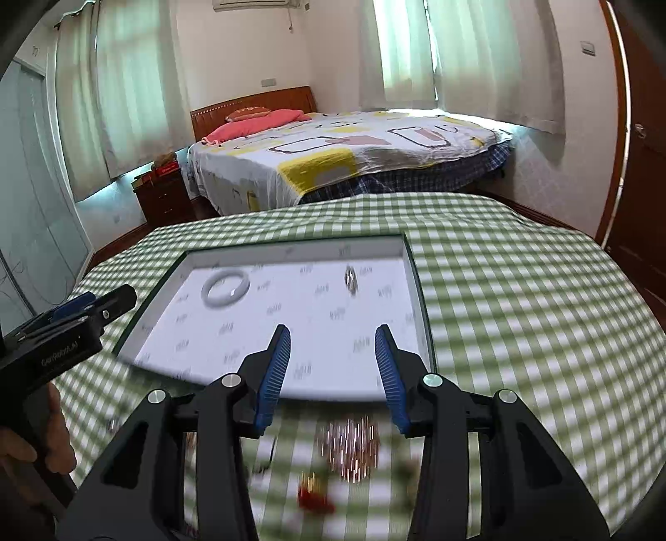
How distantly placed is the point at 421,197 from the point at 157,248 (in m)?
0.586

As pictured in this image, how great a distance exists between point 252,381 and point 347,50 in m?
2.660

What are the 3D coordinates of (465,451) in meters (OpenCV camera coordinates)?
(0.033, 0.046, 0.046)

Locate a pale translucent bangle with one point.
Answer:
(226, 288)

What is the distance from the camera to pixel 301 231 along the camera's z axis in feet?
1.330

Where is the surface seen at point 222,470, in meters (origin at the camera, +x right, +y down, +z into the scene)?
(-0.025, 0.046, 0.041)

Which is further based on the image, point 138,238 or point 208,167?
point 138,238

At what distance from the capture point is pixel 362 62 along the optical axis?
1618mm

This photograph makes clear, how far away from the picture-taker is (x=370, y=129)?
0.987 m

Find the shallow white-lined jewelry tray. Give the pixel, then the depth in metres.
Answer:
(416,291), 0.239 metres

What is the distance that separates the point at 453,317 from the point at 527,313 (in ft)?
0.311

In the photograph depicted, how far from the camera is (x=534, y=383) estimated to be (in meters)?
0.158

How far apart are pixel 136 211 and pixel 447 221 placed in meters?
2.659

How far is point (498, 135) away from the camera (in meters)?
1.091

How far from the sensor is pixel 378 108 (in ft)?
5.858

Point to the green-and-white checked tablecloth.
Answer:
[520, 291]

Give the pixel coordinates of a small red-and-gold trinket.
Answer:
(314,493)

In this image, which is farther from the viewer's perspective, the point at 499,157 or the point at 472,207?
the point at 499,157

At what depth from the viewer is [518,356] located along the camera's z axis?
7.32 inches

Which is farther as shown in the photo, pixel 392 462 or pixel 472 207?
pixel 472 207

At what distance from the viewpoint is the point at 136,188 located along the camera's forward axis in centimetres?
158.9
